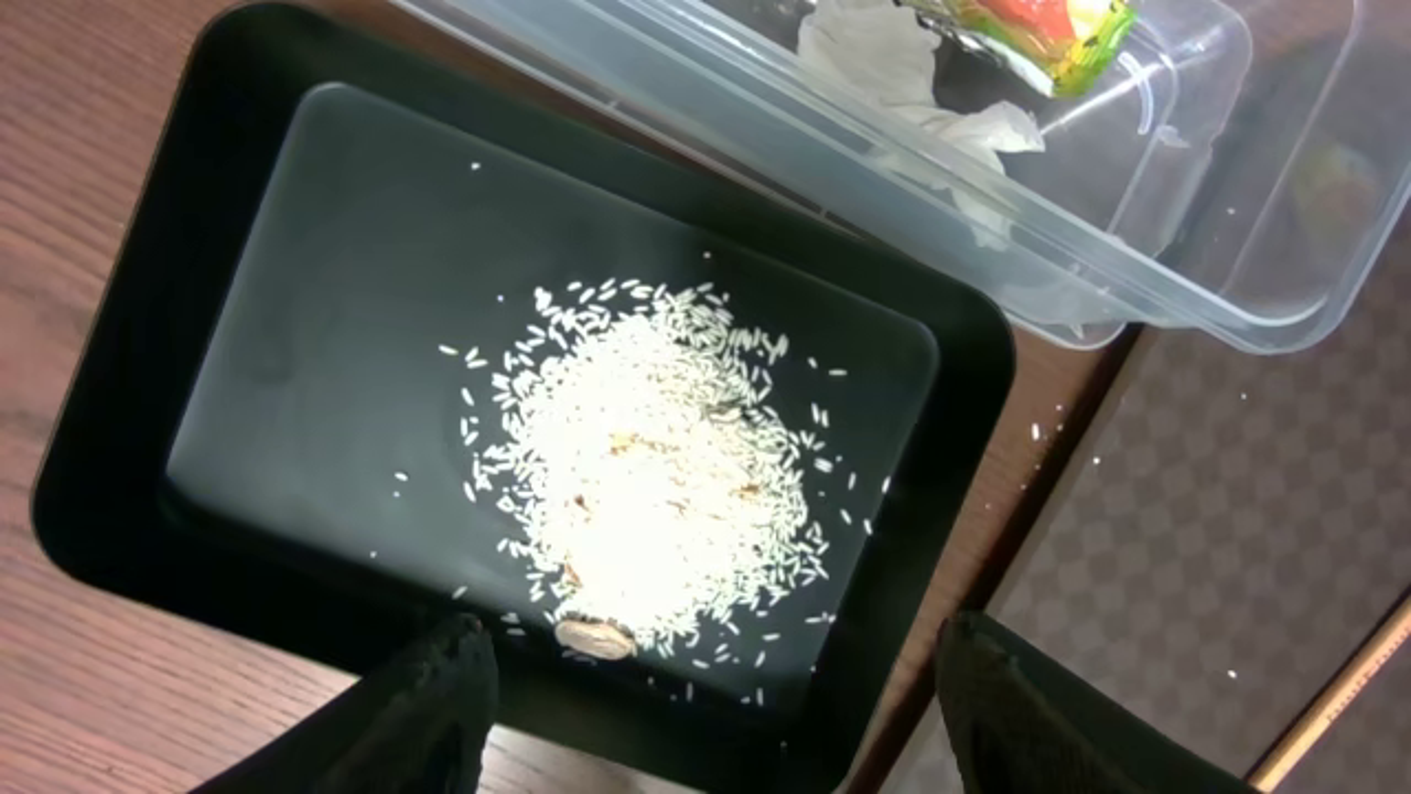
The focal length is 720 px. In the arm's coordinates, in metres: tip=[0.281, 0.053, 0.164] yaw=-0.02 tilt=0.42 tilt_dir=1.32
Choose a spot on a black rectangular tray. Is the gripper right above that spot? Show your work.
Black rectangular tray: pixel (203, 563)
Spot straight below the gripper: (662, 469)
Offset right in the picture ~ -0.159 m
Offset up in the picture ~ -0.032 m
Picture right, in the arm's axes = (cos(yaw), sin(yaw)) = (cos(-0.02), sin(-0.02)) = (1.000, -0.020)
Picture up, in the arm's axes = (-sin(yaw), cos(yaw)) = (0.020, 1.000)
Move = offset right * picture right + offset up * picture up = -0.159 * (1.000, -0.020) + (-0.032) * (0.020, 1.000) = (-0.160, -0.029) m
New position = tip + move = (0.281, 0.053) + (-0.160, -0.029) = (0.121, 0.024) m
Length of the move = sqrt((-0.160)**2 + (-0.029)**2) = 0.163 m
Lined up (within 0.02 m)? 0.163 >= 0.02, so no
